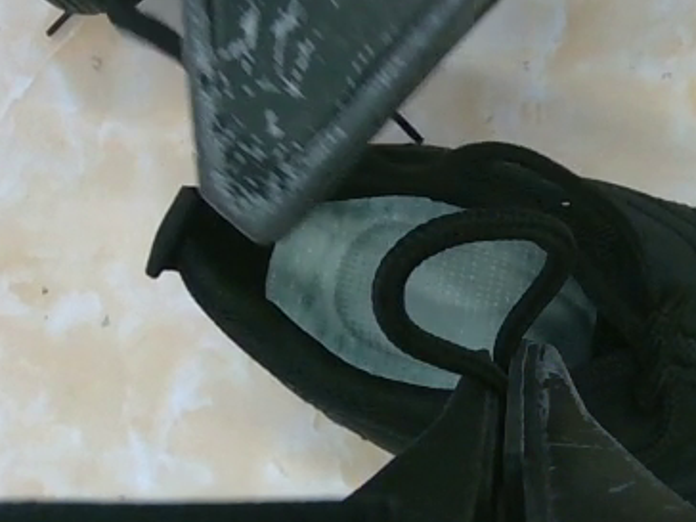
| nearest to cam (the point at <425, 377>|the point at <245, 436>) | The point at <425, 377> |
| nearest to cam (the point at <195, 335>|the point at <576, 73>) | The point at <576, 73> |
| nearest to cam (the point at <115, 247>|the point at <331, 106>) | The point at <331, 106> |
